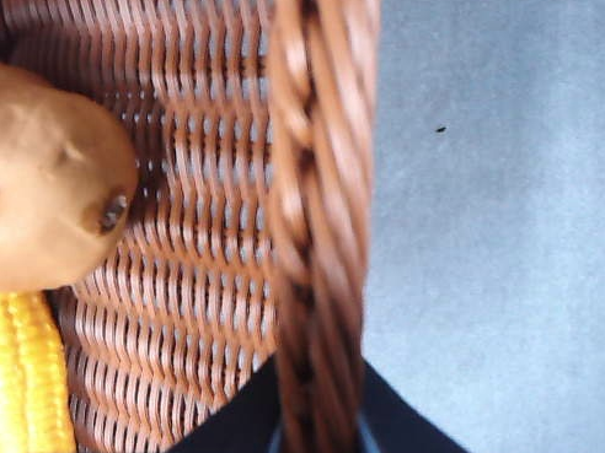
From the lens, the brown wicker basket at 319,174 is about 0.086 m away.
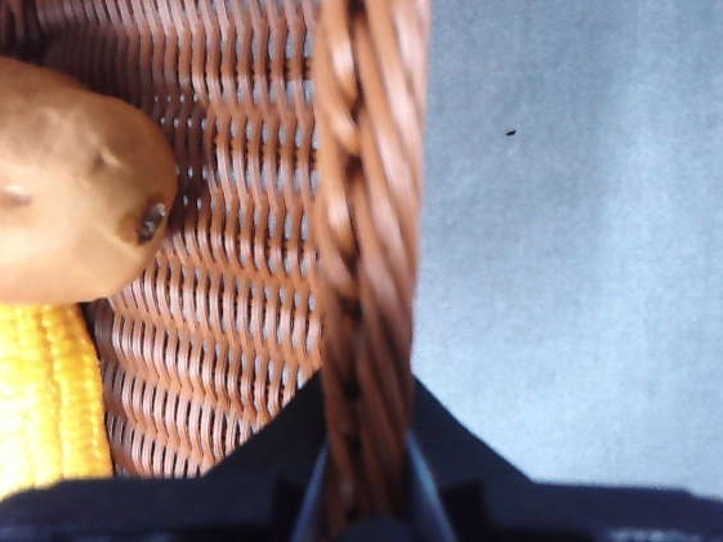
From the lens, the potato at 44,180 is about 0.159 m away.
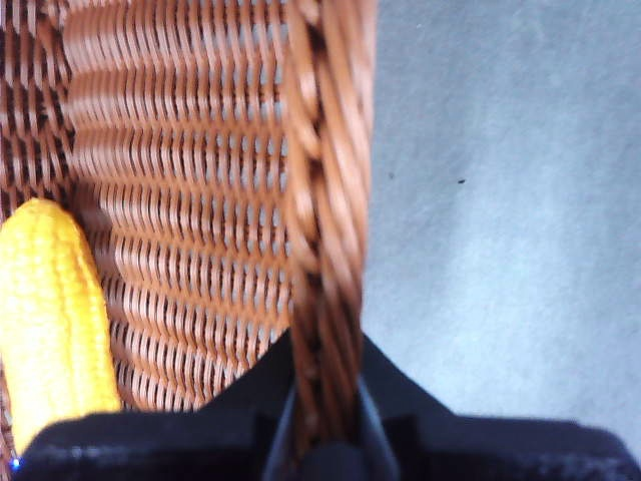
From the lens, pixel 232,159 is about 0.177 m away.
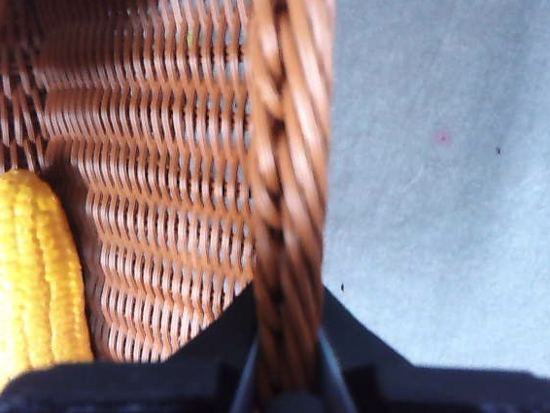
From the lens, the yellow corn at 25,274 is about 0.202 m away.
